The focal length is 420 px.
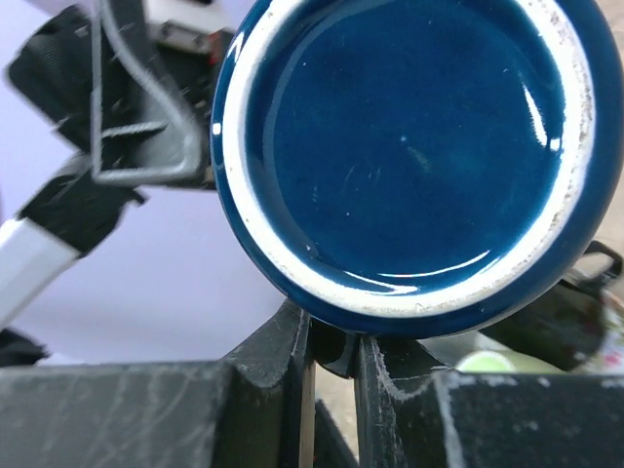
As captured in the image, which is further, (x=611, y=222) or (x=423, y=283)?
(x=611, y=222)

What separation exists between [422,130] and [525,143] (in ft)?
0.076

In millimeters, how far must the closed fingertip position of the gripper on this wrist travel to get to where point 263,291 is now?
681

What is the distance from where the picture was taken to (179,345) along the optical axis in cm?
79.9

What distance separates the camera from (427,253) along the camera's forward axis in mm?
98

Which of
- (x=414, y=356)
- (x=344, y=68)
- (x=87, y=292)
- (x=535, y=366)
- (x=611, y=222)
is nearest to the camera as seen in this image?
(x=414, y=356)

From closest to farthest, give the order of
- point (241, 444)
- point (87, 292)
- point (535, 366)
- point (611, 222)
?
point (241, 444)
point (535, 366)
point (611, 222)
point (87, 292)

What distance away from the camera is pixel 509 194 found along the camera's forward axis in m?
0.092

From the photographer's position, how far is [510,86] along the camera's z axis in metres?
0.091

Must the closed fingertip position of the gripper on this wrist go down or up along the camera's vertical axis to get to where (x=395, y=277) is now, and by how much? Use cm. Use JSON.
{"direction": "up", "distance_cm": 1.8}

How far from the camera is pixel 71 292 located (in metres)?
0.715

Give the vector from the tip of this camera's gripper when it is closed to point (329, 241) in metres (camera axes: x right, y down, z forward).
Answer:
(-0.004, -0.026, -0.043)

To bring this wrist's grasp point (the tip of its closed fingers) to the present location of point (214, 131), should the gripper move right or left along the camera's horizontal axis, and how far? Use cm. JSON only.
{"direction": "left", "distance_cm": 3.1}

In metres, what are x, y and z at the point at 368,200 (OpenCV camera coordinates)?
(0.014, -0.008, 0.103)

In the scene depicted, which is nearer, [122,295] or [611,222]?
[611,222]

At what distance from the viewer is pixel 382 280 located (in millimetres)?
98

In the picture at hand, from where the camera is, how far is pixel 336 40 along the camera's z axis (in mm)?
101

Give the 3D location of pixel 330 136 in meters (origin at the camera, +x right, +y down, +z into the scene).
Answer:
(0.005, -0.024, 0.105)

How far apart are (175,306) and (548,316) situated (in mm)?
636

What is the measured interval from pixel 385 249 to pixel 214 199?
0.668m

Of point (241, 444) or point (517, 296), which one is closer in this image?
point (241, 444)

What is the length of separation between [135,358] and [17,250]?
498 millimetres

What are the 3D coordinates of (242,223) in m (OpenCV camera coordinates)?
(-0.016, -0.002, 0.099)

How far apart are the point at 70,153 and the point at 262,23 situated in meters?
0.669

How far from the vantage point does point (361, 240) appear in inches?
4.04

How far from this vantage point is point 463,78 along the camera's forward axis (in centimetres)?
9.6

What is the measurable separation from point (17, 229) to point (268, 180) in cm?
31.0
